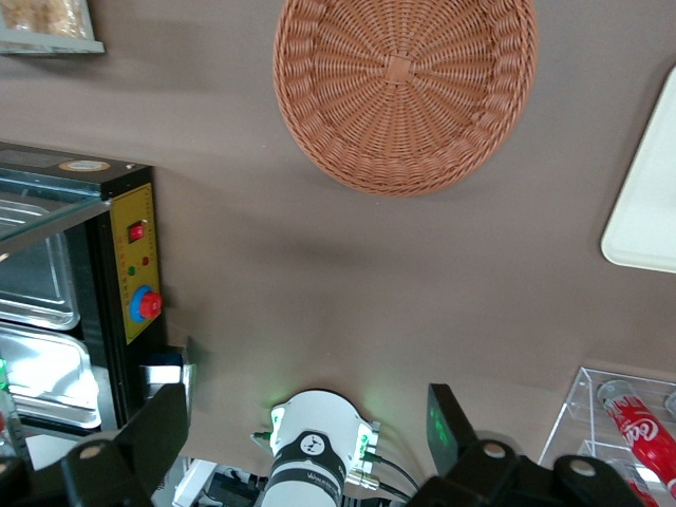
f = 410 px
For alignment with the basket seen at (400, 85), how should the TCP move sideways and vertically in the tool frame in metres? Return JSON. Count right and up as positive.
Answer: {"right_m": 0.089, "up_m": 0.208}
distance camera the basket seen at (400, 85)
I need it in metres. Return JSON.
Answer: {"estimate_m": 0.508}
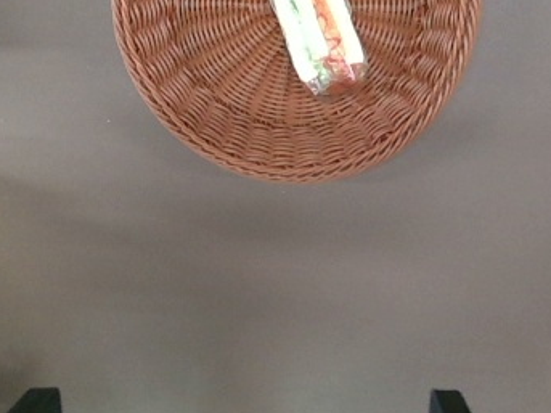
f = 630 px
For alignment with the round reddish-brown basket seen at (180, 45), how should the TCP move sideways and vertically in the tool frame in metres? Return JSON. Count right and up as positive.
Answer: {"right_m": -0.088, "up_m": 0.122}
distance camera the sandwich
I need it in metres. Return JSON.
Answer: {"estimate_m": 0.455}
